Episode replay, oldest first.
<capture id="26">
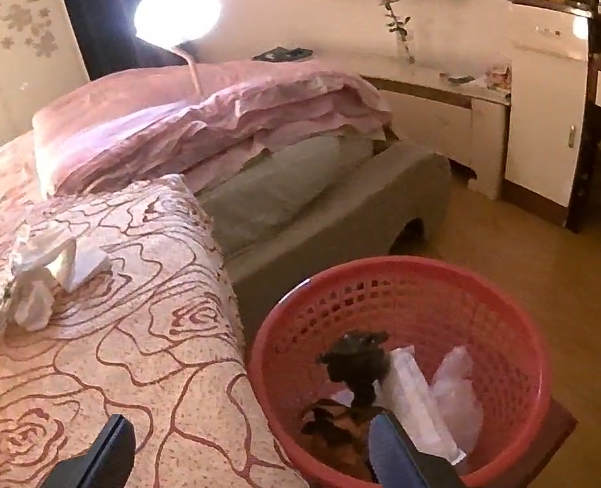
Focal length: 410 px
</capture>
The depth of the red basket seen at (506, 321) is 10.9 inches.
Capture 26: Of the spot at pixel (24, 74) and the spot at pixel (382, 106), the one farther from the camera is the spot at pixel (24, 74).
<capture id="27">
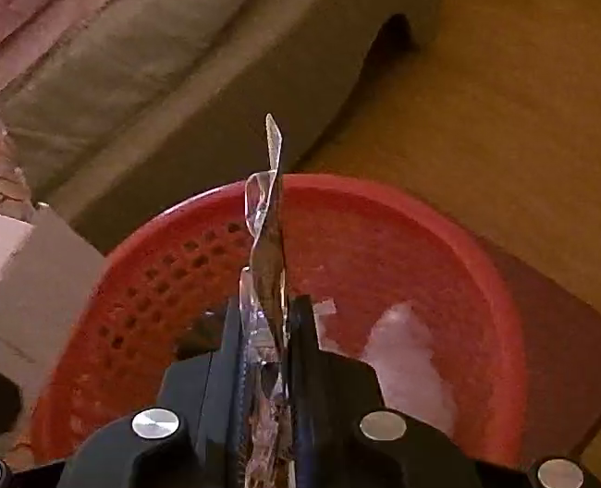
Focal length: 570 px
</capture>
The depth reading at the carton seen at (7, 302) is 6.0 inches.
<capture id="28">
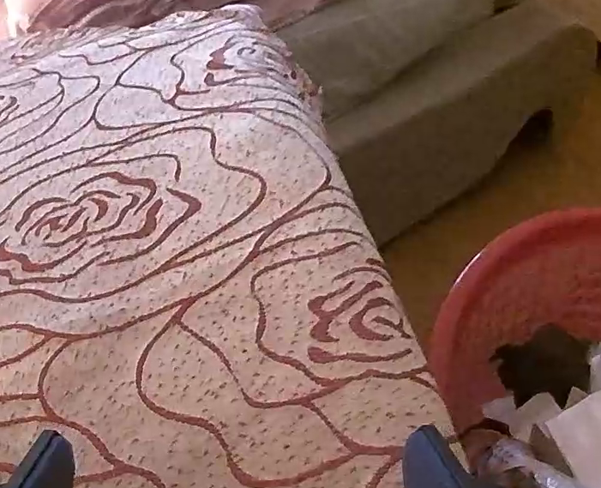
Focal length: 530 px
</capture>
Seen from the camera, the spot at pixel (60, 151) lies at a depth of 9.0 inches.
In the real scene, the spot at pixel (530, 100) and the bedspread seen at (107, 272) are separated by 37.8 inches, point to point.
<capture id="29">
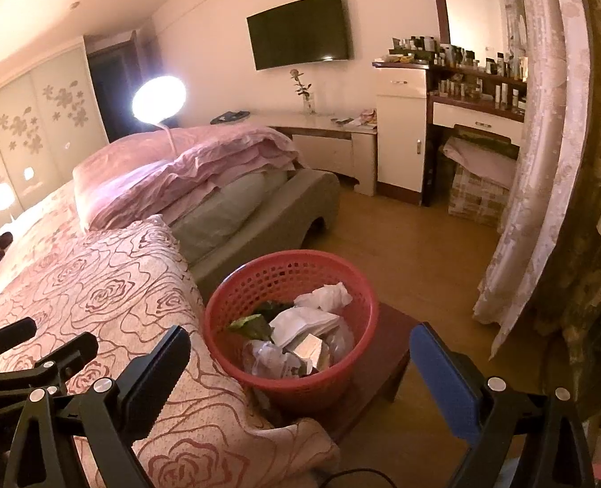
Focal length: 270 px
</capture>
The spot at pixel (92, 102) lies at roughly 94.4 inches from the camera.
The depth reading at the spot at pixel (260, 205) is 42.6 inches.
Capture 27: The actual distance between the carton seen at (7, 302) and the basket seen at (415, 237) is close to 6.6 inches.
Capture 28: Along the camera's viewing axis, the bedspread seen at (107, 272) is 6.8 inches out.
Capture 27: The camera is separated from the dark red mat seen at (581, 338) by 14.7 inches.
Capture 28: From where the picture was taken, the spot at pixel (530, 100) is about 36.6 inches away.
